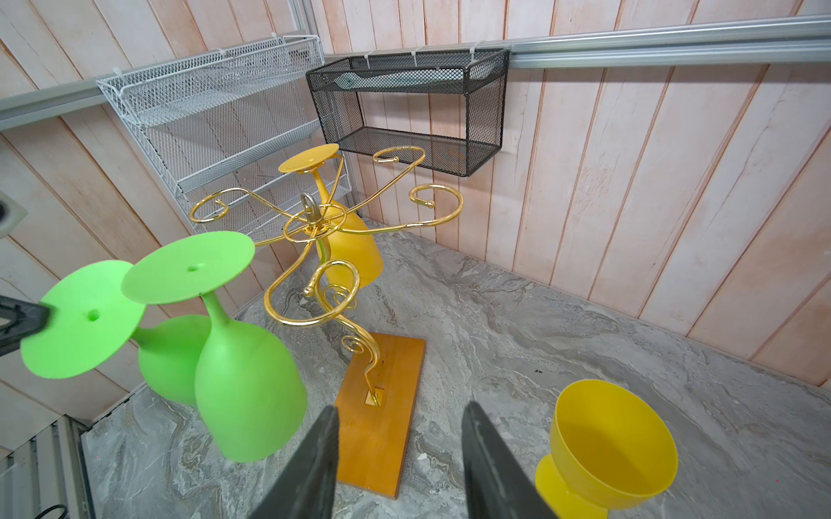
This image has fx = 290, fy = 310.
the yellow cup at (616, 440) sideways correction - 21.0 centimetres right
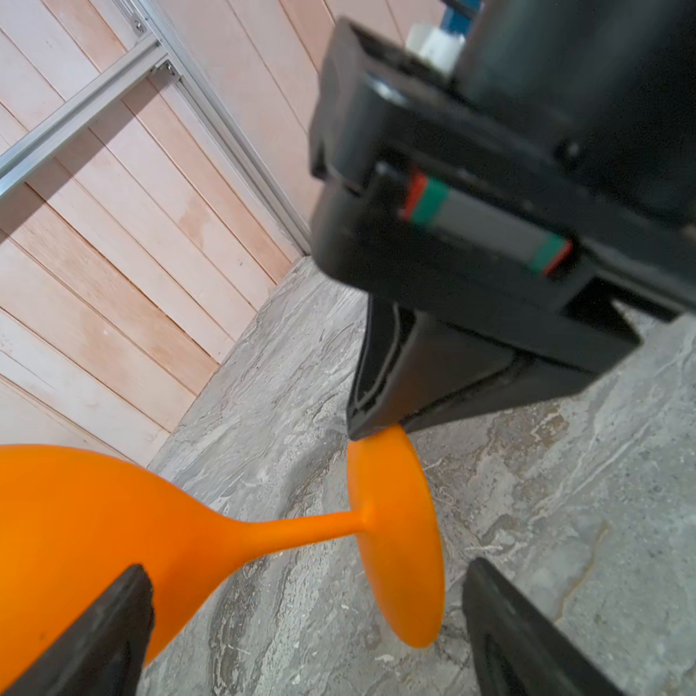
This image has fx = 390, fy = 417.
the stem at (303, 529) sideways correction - 0.1 centimetres left
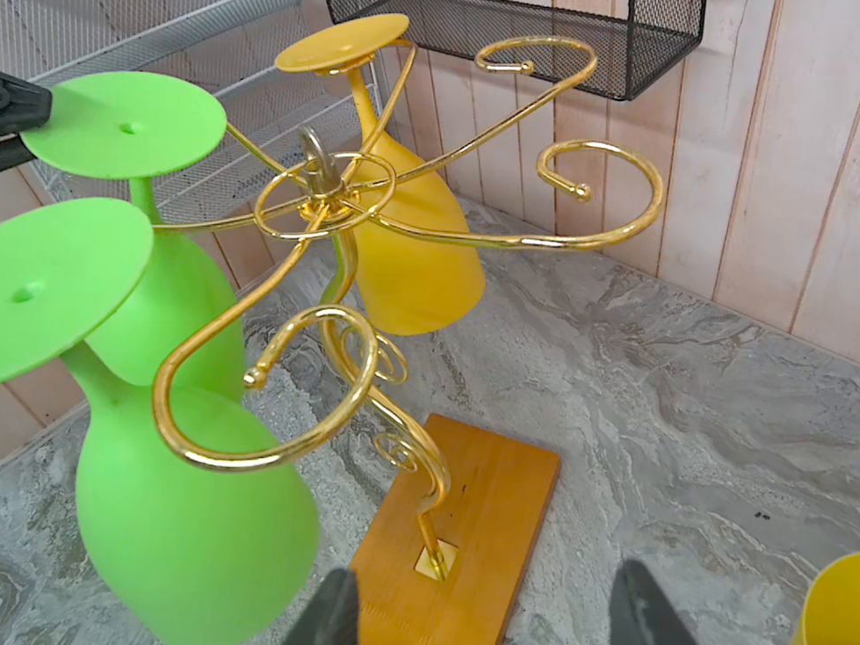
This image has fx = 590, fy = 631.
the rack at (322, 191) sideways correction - 6.4 centimetres left
